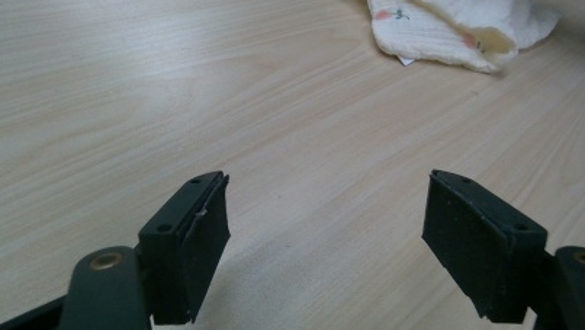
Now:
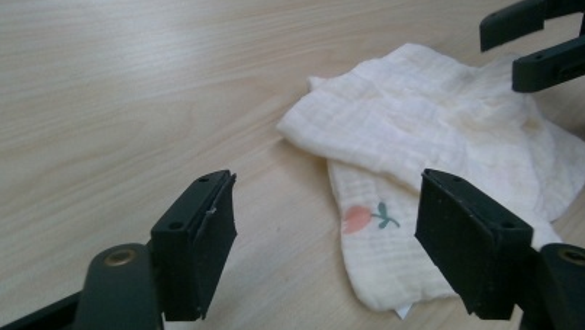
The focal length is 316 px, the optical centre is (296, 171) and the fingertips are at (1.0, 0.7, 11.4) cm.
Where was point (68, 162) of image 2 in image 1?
[69, 134]
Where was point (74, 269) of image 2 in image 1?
[73, 234]
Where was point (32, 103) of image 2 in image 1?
[35, 82]
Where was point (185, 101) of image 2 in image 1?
[185, 77]
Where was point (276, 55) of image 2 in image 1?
[277, 34]
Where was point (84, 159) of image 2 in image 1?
[85, 132]
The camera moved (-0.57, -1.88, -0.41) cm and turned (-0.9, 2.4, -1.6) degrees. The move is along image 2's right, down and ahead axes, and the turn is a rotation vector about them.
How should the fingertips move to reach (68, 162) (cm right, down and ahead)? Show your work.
In image 1: (69, 134)
Lens distortion: small
Corrected for the turn = (69, 134) rotated by (0.9, -2.4, 1.6) degrees = (49, 121)
Shift in y = 121 - 162 = -41 px
Pixels from centre = 121 - 171 = -50 px
Depth = (focal length * move down - pixels from centre * move ahead) / shift = (316 * (-1.88) - (-50) * (-0.41)) / (-41) = (-594.08 - 20.5) / (-41) = -614.58 / (-41) = 15.0 cm
Right of the camera = (x - centre x) * depth / focal length = (68 - 296) * 15.0 / 316 = -10.8 cm
Down from the camera = (y - centre y) * depth / focal length = (162 - 171) * 15.0 / 316 = -0.4 cm
From the fingertips = (right, down, depth) - fingertips = (-10.8, -0.4, 15.0) - (1.0, 0.7, 11.4) = (-11.8, -1.1, 3.6) cm
Between the fingers? no
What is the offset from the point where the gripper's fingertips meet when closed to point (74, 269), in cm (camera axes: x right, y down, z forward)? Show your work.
In image 1: (73, 234)
Lens distortion: small
Corrected for the turn = (73, 234) rotated by (0.9, -2.4, 1.6) degrees = (52, 224)
Shift in y = 224 - 269 = -45 px
Pixels from centre = 224 - 171 = 53 px
Depth = (focal length * move down - pixels from centre * move ahead) / shift = (316 * (-1.88) - 53 * (-0.41)) / (-45) = (-594.08 - (-21.73)) / (-45) = -572.35 / (-45) = 12.7 cm
Right of the camera = (x - centre x) * depth / focal length = (74 - 296) * 12.7 / 316 = -8.9 cm
Down from the camera = (y - centre y) * depth / focal length = (269 - 171) * 12.7 / 316 = 3.9 cm
From the fingertips = (right, down, depth) - fingertips = (-8.9, 3.9, 12.7) - (1.0, 0.7, 11.4) = (-9.9, 3.2, 1.3) cm
Between the fingers? no
